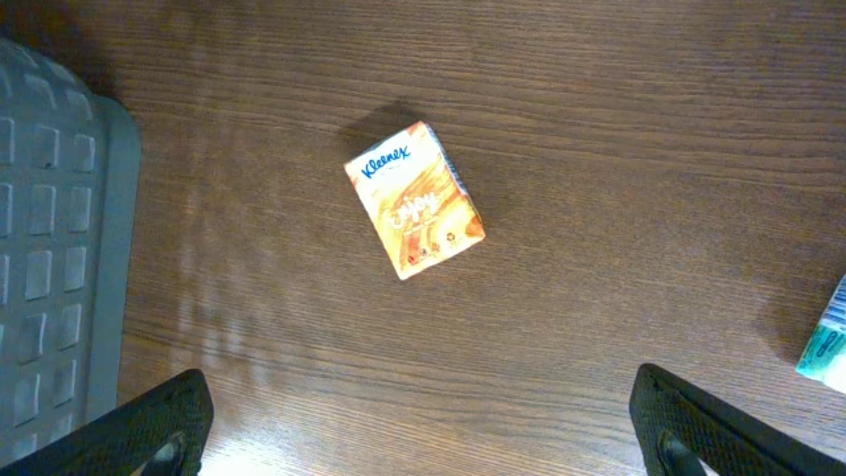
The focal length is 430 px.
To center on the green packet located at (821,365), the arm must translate right.
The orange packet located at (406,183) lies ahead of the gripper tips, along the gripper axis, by 156 mm.
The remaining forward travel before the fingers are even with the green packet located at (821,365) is 92 mm.
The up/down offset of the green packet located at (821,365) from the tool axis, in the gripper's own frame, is 78 mm down.
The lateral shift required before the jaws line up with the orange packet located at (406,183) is 9 mm to the left.
